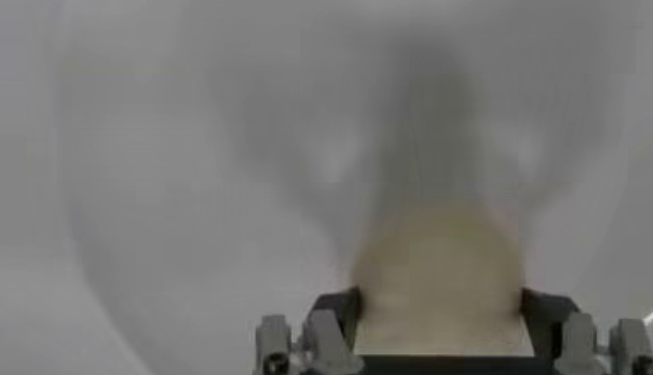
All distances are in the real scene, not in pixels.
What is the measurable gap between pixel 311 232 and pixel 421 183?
5.8 centimetres

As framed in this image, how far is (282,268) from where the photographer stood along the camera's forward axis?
27.2 cm

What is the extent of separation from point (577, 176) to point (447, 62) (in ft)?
0.29

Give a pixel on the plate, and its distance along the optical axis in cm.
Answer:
(207, 111), 26.7 cm

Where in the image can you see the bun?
(439, 265)

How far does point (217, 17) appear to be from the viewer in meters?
0.26

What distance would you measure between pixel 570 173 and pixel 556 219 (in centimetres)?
2.4

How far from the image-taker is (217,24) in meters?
0.26

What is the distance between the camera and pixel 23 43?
274mm

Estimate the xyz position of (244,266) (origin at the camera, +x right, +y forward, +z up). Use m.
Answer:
(-0.037, 0.272, -0.037)

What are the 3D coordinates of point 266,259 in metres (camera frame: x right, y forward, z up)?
(-0.027, 0.272, -0.034)

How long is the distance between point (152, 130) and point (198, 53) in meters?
0.04

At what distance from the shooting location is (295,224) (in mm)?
271

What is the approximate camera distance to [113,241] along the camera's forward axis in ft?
0.89

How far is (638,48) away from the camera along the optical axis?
10.21 inches

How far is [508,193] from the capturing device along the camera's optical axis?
0.27 m
